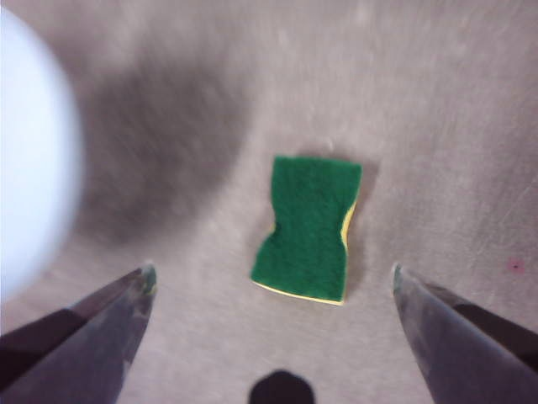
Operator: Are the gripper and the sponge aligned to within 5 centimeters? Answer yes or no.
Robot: No.
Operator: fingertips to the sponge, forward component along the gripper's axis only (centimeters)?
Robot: Approx. 11.3 centimeters.
